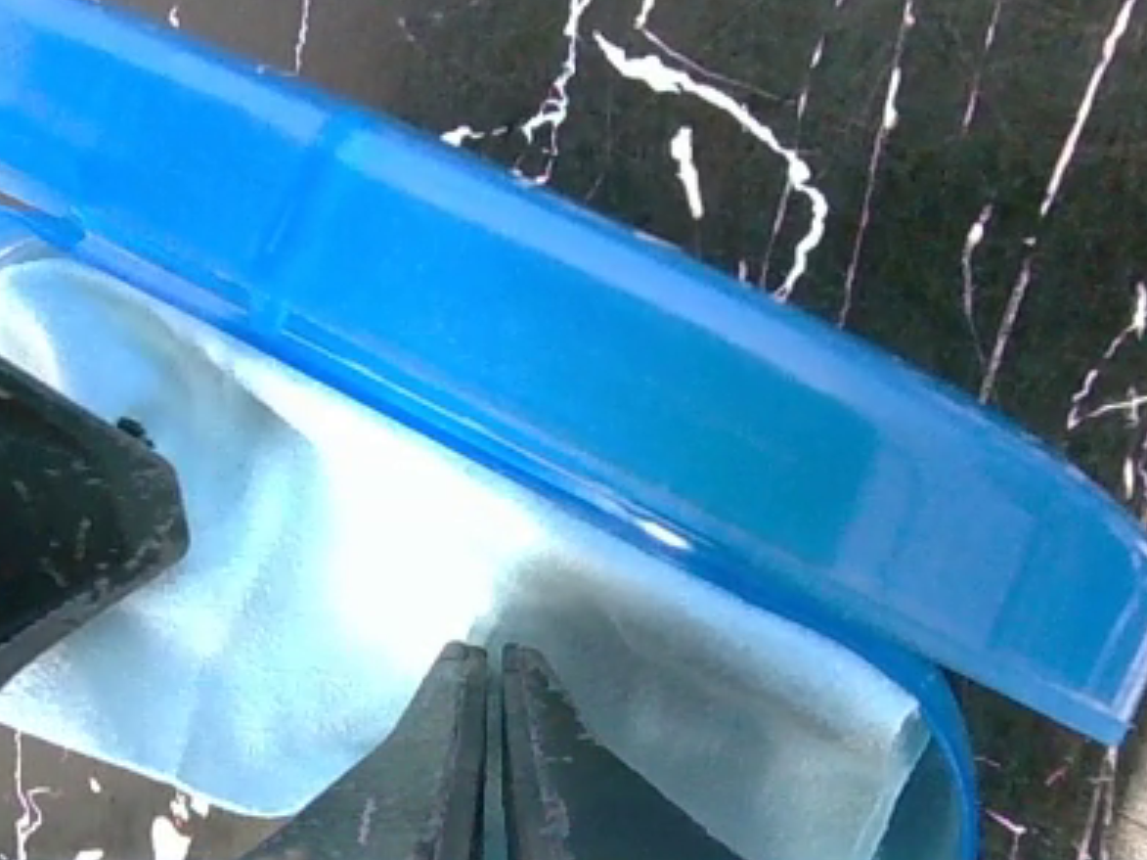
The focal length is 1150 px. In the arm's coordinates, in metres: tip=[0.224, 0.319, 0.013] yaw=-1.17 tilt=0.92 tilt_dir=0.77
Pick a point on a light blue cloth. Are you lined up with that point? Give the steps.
Light blue cloth: pixel (359, 550)
Going straight down, the gripper lands at: (513, 677)
Error right in the image ≈ -0.012 m
Error up in the image ≈ 0.018 m
Image right, in the arm's axes = (cos(yaw), sin(yaw)) = (cos(-1.17), sin(-1.17)) = (0.390, -0.921)
Image up, in the arm's axes = (-sin(yaw), cos(yaw)) = (0.921, 0.390)
Move = error right × image right + error up × image up = -0.012 × (0.390, -0.921) + 0.018 × (0.921, 0.390) = (0.012, 0.018) m
Goal = tip + move = (0.224, 0.319) + (0.012, 0.018) = (0.236, 0.337) m
Distance to move = √(0.012² + 0.018²) = 0.022 m
Lined up (within 0.02 m)? 0.022 ≥ 0.02, so no
